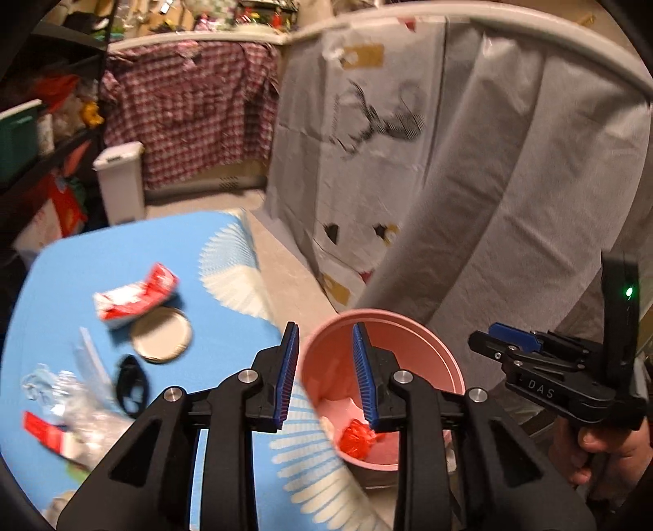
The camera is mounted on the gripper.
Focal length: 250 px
Prompt: In terms of depth, which comes first from the camera: the spot at column 525, row 201 or the spot at column 274, row 239? Tell me briefly.
Response: The spot at column 525, row 201 sits closer.

Prompt: Would you say the spot at column 194, row 283 lies more than 60cm from where the camera is? Answer yes or no.
Response: No

Prompt: In this image, is the spot at column 141, row 209 over 56cm away from the camera? Answer yes or no.
Response: Yes

Prompt: From where this photo was taken, how far away is the spot at column 427, row 183? Tell me briefly.
Response: Close to 35.5cm.

Prompt: distance from camera to the spot at column 136, row 174? Tell me briefly.
Response: I'd estimate 72.5cm.

